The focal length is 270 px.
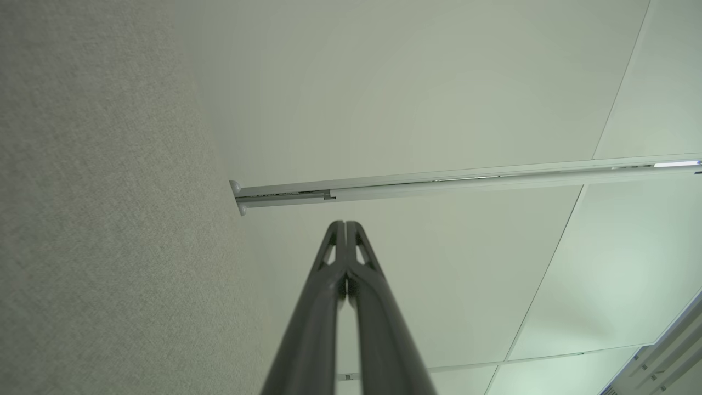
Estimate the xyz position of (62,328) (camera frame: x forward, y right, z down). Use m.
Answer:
(0.125, -0.145, 0.061)

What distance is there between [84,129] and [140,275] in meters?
0.10

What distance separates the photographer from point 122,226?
17.1cm

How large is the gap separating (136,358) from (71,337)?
51 millimetres

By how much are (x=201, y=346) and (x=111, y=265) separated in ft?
0.41

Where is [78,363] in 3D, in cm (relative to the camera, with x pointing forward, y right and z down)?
(13.1, -14.3, 8.2)

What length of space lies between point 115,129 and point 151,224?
69 mm

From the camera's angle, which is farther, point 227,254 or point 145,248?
point 227,254

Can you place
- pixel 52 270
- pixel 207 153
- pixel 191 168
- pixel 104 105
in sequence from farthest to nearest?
pixel 207 153
pixel 191 168
pixel 104 105
pixel 52 270

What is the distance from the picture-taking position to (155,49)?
0.744 feet

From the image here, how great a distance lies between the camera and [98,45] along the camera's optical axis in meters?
0.17

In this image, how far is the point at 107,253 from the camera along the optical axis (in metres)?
0.16

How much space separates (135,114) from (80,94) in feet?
0.14

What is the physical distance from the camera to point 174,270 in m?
0.22

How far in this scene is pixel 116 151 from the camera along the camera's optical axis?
17.3cm

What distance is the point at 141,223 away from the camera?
18.8 centimetres

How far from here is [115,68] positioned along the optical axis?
17.9 centimetres

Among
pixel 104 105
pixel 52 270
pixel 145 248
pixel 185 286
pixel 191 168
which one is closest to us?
pixel 52 270

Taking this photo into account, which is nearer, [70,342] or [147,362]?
[70,342]

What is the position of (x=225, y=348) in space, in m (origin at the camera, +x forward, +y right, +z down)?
(0.287, -0.137, 0.153)

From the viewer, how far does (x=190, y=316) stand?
0.23 m

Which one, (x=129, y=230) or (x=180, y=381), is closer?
(x=129, y=230)
